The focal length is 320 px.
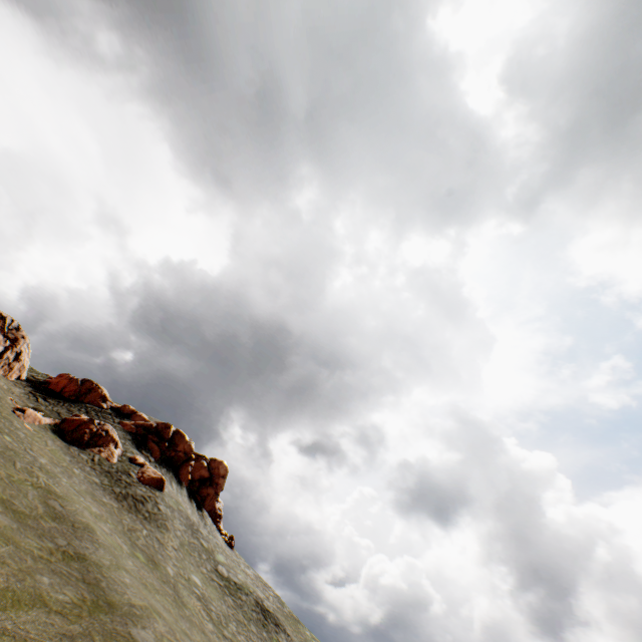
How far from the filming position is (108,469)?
2903cm

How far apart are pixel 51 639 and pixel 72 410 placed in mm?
35514

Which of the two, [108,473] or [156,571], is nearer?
[156,571]

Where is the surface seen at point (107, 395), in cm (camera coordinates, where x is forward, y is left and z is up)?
(4456, 2959, -1037)

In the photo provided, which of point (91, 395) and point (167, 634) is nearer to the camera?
point (167, 634)

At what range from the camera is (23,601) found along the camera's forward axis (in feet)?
31.8

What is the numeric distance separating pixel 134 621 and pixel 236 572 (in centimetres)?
2288

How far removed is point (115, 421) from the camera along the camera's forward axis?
1575 inches

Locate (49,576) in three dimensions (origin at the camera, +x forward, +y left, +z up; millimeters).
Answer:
(11578, 9787, -9208)

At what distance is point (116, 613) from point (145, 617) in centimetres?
147

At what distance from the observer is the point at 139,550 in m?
20.9

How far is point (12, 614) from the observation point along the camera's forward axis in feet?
29.6

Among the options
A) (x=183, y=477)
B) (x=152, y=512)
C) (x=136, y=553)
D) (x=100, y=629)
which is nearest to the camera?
(x=100, y=629)

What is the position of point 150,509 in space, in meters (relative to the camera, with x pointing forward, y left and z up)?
(27.59, 14.62, -16.17)

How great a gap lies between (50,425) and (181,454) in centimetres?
1584

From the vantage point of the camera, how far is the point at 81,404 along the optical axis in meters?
40.4

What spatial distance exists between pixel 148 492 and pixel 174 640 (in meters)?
19.4

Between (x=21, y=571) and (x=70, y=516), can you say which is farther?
(x=70, y=516)

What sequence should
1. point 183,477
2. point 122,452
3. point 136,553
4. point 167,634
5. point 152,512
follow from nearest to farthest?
1. point 167,634
2. point 136,553
3. point 152,512
4. point 122,452
5. point 183,477

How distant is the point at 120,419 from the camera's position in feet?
136

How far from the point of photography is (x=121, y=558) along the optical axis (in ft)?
56.0

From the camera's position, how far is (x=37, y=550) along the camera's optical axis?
1254 centimetres

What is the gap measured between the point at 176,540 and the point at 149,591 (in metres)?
11.4
